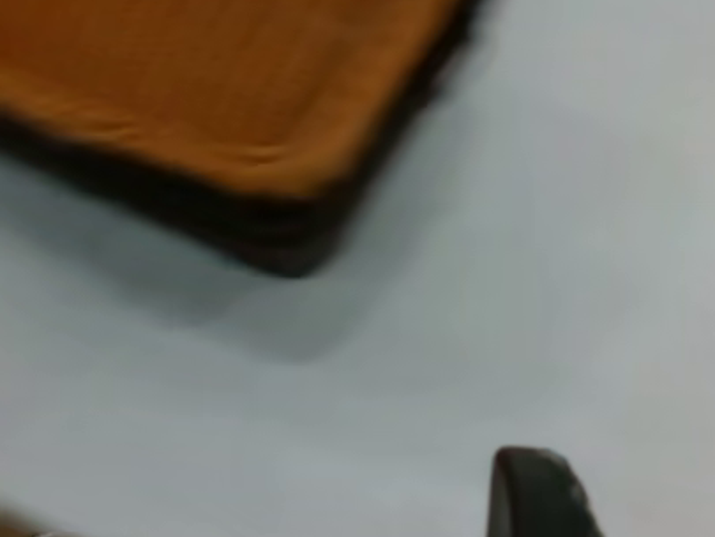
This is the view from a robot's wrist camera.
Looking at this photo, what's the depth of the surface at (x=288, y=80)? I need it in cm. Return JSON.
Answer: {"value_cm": 54.0}
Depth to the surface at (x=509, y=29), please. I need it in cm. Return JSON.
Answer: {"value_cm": 64.5}
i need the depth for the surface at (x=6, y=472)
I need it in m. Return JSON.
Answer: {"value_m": 0.497}
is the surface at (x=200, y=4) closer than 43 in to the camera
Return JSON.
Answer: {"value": true}
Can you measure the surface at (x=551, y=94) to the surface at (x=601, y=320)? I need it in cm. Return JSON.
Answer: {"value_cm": 14.6}
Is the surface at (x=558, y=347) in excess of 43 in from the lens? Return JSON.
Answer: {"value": false}
